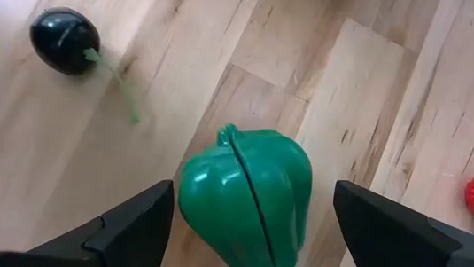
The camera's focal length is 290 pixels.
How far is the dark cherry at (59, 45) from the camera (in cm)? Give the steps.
True span ≈ 2.4 cm
Edges: (44, 61), (87, 19)
Apparent span = √((87 − 44)² + (61 − 19)²) = 60 px
Depth = focal length × true span / apparent span = 290 × 2.4 / 60 = 11.6 cm
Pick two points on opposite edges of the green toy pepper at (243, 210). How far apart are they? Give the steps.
True span ≈ 4.4 cm
Edges: (210, 244), (303, 151)
Apparent span = √((303 − 210)² + (244 − 151)²) = 132 px
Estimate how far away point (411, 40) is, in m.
0.15
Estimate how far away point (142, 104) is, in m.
0.13
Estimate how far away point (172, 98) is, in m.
0.13
